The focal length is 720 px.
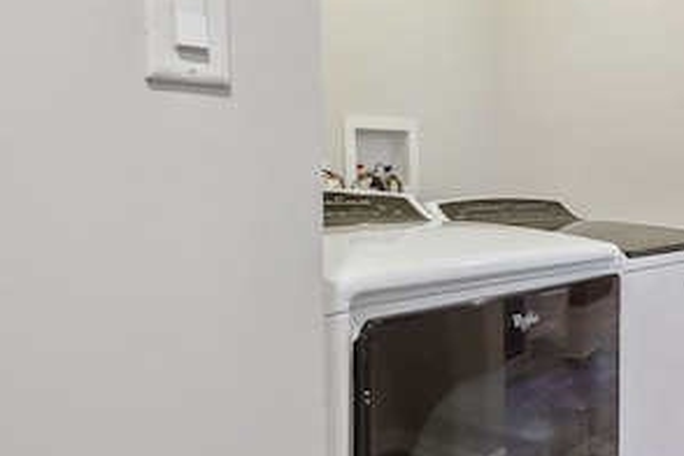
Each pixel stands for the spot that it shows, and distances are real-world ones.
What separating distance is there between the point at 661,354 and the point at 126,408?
47.5 inches

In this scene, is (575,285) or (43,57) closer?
(43,57)

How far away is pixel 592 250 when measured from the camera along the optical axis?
1.28 meters

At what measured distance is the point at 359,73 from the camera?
2054mm

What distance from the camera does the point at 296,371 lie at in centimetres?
79

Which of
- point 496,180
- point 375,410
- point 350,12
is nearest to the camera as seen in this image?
point 375,410

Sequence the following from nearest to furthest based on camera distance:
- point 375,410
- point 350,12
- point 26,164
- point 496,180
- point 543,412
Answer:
point 26,164 < point 375,410 < point 543,412 < point 350,12 < point 496,180

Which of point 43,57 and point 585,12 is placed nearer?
point 43,57

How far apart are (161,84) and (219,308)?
21 centimetres

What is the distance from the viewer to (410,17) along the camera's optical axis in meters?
2.16

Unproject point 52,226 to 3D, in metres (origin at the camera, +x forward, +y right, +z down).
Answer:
(0.63, -0.22, 0.00)

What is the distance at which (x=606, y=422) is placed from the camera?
1314 millimetres

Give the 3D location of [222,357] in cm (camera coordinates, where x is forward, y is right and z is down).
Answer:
(73, -11, 12)

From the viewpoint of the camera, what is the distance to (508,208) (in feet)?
6.76

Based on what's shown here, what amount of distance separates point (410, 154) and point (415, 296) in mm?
1258

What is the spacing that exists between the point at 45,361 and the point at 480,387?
24.0 inches

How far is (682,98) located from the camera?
1.90m

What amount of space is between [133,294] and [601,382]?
0.93m

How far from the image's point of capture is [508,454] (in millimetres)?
1108

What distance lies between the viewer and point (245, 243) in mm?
744

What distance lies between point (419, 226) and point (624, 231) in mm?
550

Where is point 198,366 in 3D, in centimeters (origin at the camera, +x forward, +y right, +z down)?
(72, -12, 13)

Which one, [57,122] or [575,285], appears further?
[575,285]
